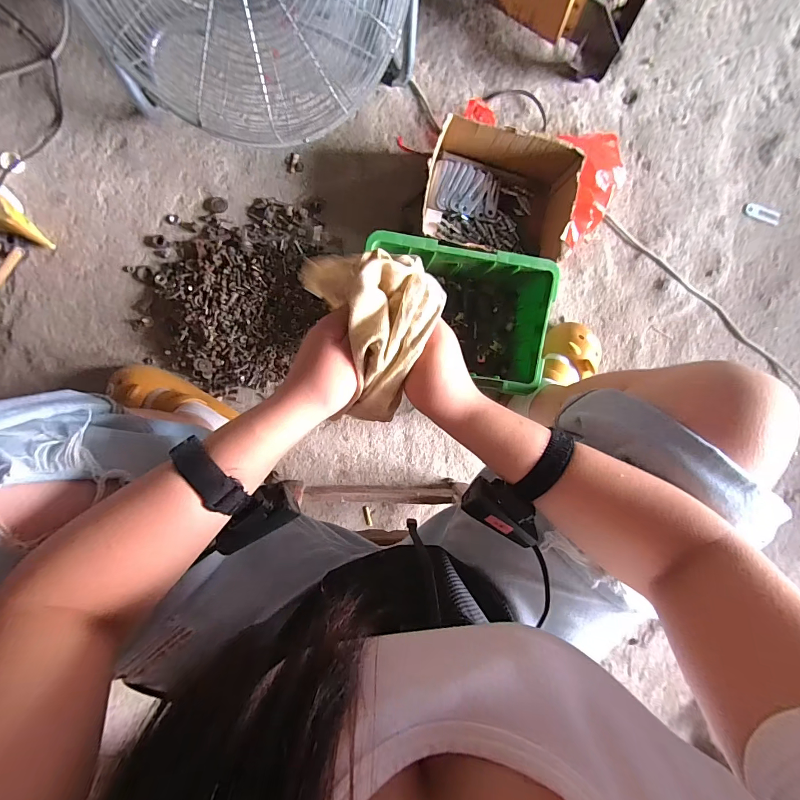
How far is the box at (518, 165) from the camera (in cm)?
71.0
